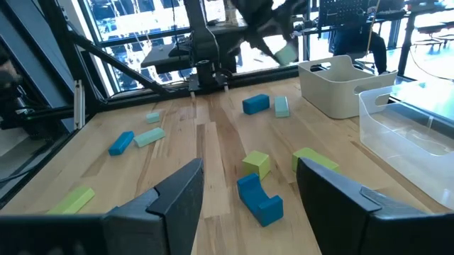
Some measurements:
Vertical direction from the tool axis to the blue block in wrist view:
down
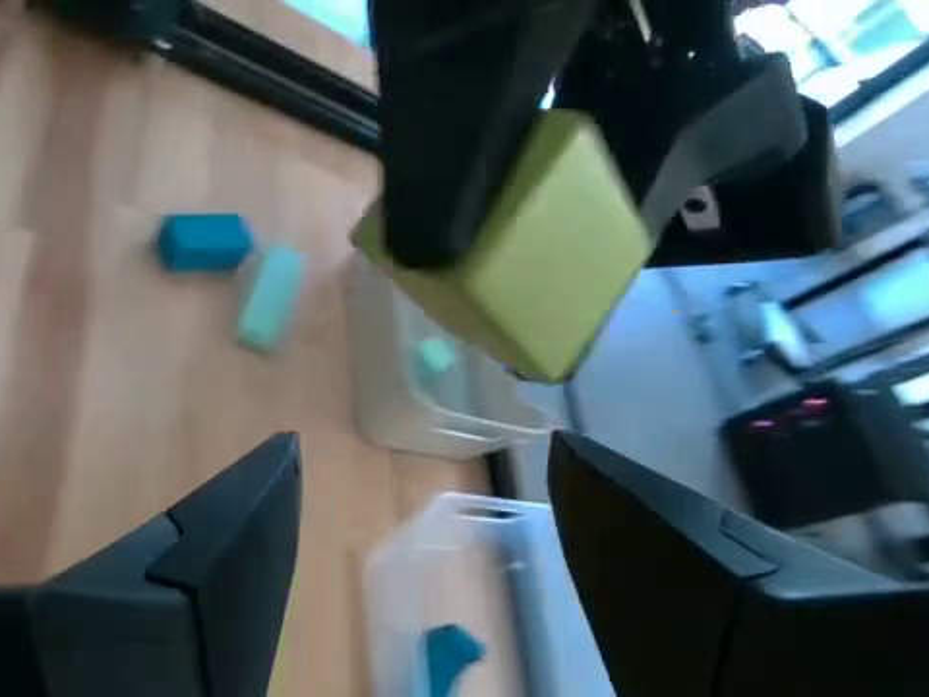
Vertical direction from the tool axis to the yellow-green block at (540, 242) in wrist view:
up
